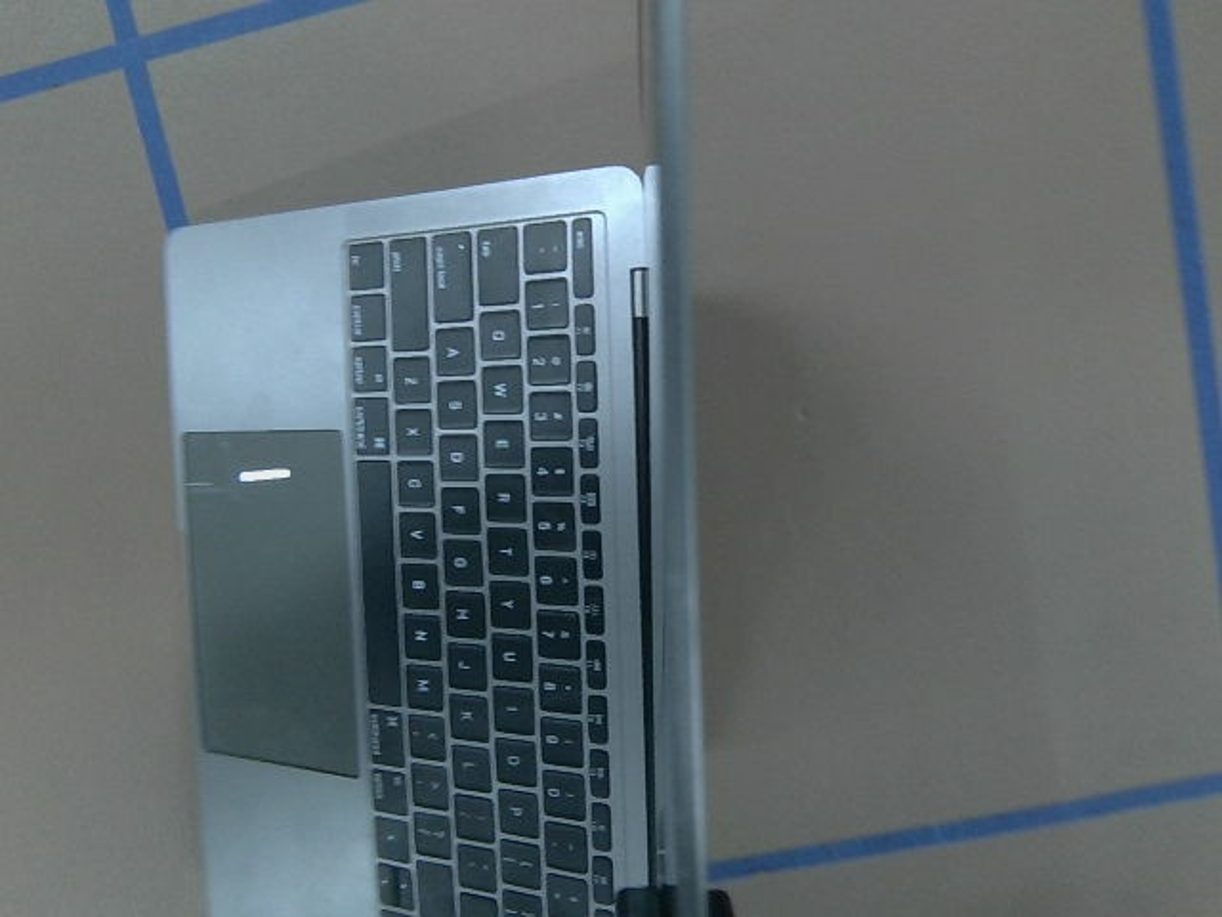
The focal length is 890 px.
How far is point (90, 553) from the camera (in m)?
0.396
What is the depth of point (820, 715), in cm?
38.7
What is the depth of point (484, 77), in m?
0.360
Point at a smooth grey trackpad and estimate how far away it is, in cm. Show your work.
Location: (264, 491)
Endpoints: (262, 433), (279, 763)
Apparent size = sqrt((279 - 262)**2 + (763 - 433)**2) = 330 px
Actual size ~ 11.7 cm
Distance = focal length * actual size / apparent size = 890 * 11.7 / 330 = 31.6 cm
